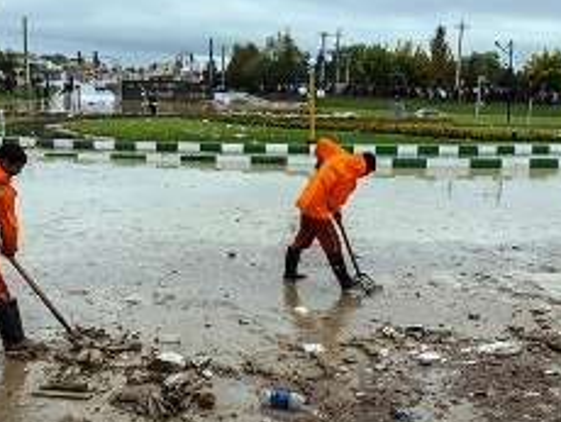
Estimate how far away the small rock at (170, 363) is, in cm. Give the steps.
Edge pixels: (150, 362), (186, 363)
Real span ≈ 21.9 cm
Span in pixels = √((186 − 150)² + (363 − 362)²) = 36 px
Focal length ≈ 900 px
Distance = focal length × real span ÷ span in pixels = 900 × 21.9 ÷ 36 = 547.5 cm
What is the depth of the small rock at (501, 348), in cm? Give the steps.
Edge pixels: (475, 348), (522, 348)
Real span ≈ 30.6 cm
Span in pixels = 522 − 475 = 47 px
Distance = focal length × real span ÷ span in pixels = 900 × 30.6 ÷ 47 = 586.0 cm
